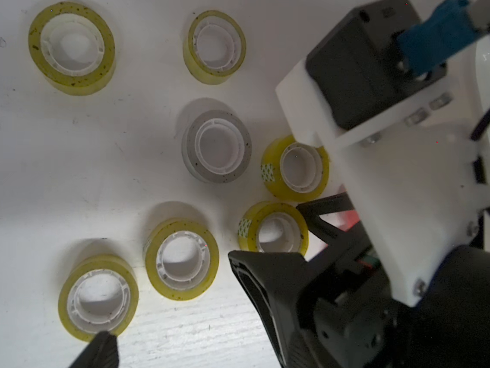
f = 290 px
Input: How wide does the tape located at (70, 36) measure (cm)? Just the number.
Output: 4.7
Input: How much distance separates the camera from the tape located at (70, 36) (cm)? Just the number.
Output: 18.8
